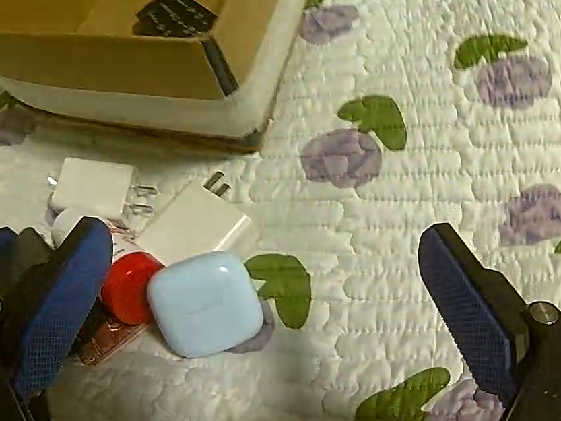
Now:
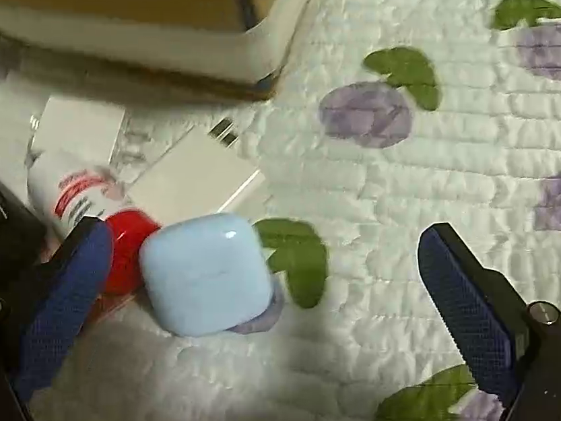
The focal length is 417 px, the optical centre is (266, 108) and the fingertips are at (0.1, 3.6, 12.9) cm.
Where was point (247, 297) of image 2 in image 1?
[242, 321]
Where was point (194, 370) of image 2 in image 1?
[199, 386]
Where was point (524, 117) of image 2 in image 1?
[485, 146]
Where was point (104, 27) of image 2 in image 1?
[108, 98]
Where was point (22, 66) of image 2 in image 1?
[37, 131]
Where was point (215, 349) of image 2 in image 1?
[216, 368]
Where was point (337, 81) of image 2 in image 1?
[316, 131]
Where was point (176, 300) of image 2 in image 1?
[180, 327]
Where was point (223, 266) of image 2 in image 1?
[219, 297]
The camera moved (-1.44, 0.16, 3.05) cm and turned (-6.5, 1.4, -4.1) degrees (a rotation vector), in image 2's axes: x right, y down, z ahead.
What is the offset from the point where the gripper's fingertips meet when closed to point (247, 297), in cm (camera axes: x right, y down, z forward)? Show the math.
In image 1: (242, 321)
Lens distortion: too large to triangulate
Estimated depth ≈ 14.9 cm
Right of the camera ≈ -0.7 cm
Down from the camera ≈ 7.3 cm
From the fingertips = (right, down, depth) − fingertips = (-0.7, 7.3, 14.9) − (0.1, 3.6, 12.9) = (-0.8, 3.7, 2.0) cm
If I closed now, would that point be between the fingertips? no
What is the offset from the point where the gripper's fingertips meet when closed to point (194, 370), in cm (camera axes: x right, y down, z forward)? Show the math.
In image 1: (199, 386)
Lens distortion: too large to triangulate
Estimated depth ≈ 13.8 cm
Right of the camera ≈ -2.8 cm
Down from the camera ≈ 10.3 cm
From the fingertips = (right, down, depth) − fingertips = (-2.8, 10.3, 13.8) − (0.1, 3.6, 12.9) = (-2.9, 6.7, 0.9) cm
If I closed now, would that point be between the fingertips? no
